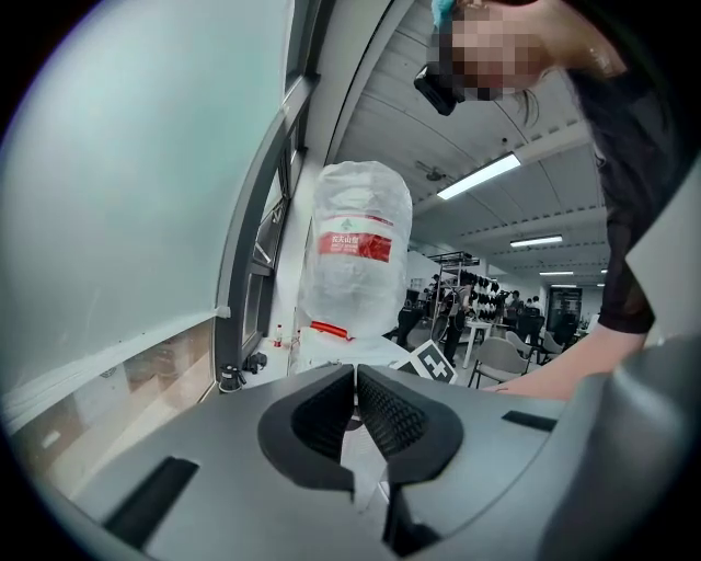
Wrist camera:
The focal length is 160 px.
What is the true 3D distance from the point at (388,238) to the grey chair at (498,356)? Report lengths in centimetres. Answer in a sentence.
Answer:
The vector from the point at (388,238) to the grey chair at (498,356) has a length of 145.8 cm.
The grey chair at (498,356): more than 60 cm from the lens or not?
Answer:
Yes
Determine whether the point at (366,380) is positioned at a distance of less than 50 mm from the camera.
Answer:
No
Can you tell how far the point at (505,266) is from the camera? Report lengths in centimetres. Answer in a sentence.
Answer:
Measured from the camera, the point at (505,266) is 406.2 cm away.
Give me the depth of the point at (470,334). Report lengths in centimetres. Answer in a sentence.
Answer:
In camera coordinates, the point at (470,334) has a depth of 229.6 cm.
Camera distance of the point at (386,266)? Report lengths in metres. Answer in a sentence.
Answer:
Along the camera's viewing axis, the point at (386,266) is 0.375 m out.
